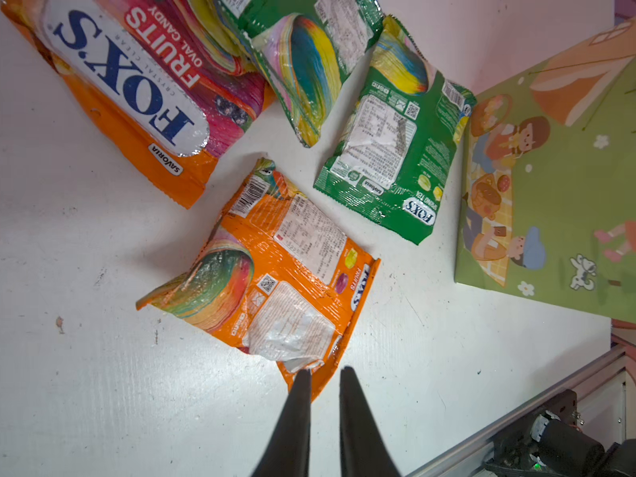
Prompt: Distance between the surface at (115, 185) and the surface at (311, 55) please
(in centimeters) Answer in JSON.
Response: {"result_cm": 15.8}

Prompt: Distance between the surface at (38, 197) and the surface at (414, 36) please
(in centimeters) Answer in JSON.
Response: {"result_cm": 34.9}

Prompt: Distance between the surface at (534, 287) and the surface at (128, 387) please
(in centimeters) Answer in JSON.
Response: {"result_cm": 33.9}

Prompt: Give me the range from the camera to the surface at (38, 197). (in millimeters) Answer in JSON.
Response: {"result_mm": 170}

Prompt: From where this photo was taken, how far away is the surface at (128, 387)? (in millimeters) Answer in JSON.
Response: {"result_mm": 194}

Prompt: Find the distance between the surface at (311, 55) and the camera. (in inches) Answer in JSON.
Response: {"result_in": 7.0}

